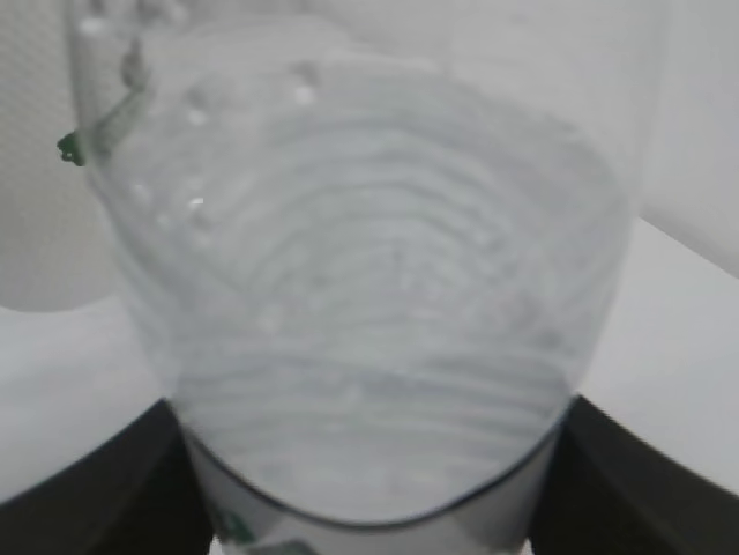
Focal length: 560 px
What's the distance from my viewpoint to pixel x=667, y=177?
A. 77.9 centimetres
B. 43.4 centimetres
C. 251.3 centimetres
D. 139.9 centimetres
B
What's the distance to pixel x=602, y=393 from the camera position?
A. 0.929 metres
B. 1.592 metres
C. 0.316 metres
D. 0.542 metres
C
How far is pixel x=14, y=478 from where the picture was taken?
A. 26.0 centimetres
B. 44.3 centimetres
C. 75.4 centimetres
A
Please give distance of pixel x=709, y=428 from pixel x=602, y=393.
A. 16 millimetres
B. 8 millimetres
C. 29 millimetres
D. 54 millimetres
D
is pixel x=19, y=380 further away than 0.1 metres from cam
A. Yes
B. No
A
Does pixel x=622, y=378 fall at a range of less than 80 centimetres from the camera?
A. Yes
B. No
A
